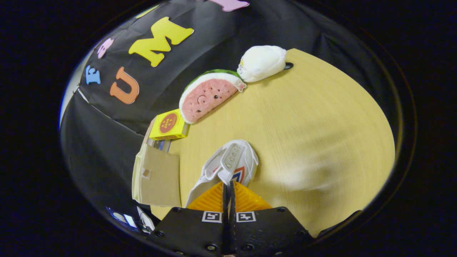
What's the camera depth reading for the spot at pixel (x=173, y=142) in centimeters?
It's 55.0 centimetres away.

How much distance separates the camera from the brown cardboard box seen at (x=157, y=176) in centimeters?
29.0 centimetres, roughly.

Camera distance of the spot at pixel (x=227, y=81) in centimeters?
Looks like 36.4 centimetres.

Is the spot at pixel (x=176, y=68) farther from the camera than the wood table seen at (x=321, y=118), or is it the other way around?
The spot at pixel (x=176, y=68).

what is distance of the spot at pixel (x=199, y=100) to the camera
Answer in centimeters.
Looks like 39.4 centimetres.

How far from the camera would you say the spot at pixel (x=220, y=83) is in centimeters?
36.5 centimetres.

